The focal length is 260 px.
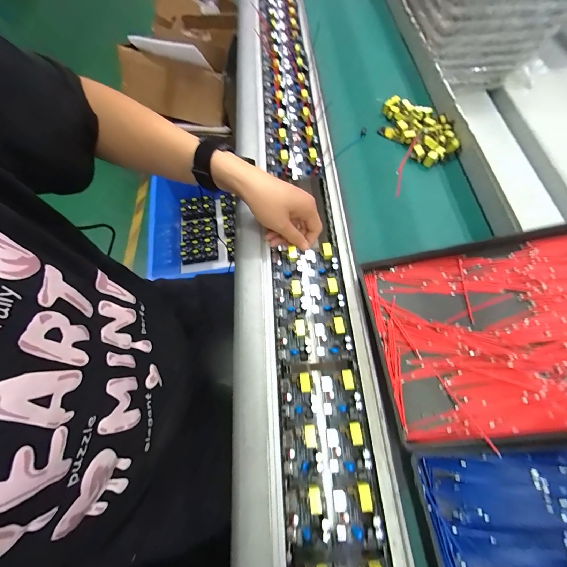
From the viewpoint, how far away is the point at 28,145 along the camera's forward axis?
21.8cm

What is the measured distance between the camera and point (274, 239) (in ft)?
1.193

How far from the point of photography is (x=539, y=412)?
0.236 metres

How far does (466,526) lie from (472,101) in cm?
85.4

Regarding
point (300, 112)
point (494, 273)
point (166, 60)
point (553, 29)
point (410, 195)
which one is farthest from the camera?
point (166, 60)

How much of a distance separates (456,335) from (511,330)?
51mm

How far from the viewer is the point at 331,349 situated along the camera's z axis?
0.308 m

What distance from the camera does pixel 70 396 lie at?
0.196m

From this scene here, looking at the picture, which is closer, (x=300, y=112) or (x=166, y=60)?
(x=300, y=112)

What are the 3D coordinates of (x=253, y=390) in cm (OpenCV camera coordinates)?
(-3.3, 11.8, 29.1)

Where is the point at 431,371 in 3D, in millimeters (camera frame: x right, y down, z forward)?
(154, 91, 275)

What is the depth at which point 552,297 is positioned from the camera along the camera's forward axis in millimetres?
272

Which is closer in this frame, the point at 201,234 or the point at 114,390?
the point at 114,390

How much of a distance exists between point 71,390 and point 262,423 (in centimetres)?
17.2

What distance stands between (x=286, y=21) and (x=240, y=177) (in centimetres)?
54.7

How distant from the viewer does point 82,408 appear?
0.674 ft

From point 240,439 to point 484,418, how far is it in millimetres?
235

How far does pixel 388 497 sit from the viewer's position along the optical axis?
0.253 meters

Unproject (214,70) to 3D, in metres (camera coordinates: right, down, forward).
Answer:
(-0.285, -0.878, 1.094)

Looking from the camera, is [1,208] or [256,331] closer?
[1,208]

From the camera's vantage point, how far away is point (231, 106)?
109.6cm

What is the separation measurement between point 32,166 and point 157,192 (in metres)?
1.045

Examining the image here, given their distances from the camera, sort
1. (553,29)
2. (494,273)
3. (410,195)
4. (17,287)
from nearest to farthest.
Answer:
(17,287), (494,273), (410,195), (553,29)
